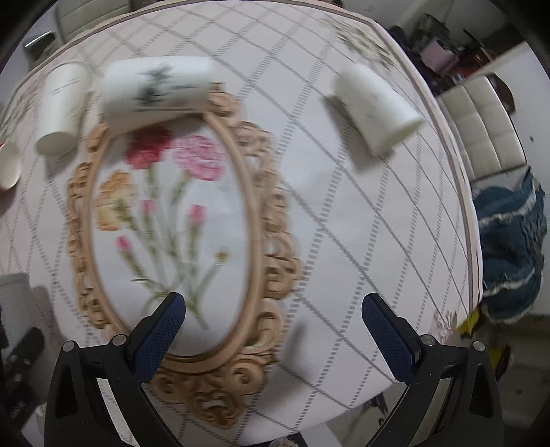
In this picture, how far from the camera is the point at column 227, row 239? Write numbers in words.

sixteen centimetres

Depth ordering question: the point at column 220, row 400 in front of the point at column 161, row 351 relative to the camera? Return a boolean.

false

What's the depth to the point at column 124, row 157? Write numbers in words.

fifteen centimetres

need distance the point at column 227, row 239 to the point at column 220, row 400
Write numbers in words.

fifteen centimetres

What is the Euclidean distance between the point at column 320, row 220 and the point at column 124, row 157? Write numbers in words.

nineteen centimetres

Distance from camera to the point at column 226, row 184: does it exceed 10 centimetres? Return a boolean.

true

